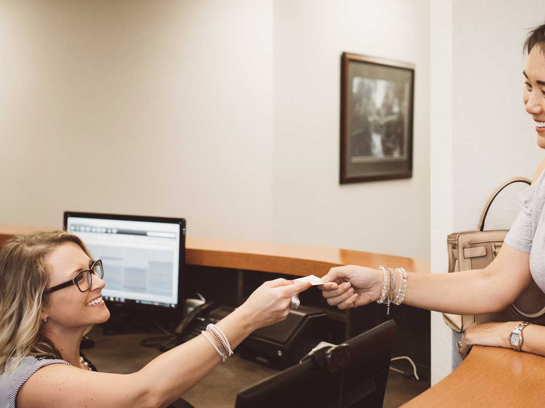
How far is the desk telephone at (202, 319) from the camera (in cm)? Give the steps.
Edges: (178, 343), (236, 306)
Actual span across the line of sight: about 27.5 cm
Span in pixels = sqrt((236 - 178)^2 + (343 - 306)^2) = 69 px
Focal length: about 630 px
Distance from the camera = focal length * actual span / span in pixels = 630 * 27.5 / 69 = 251.1 cm
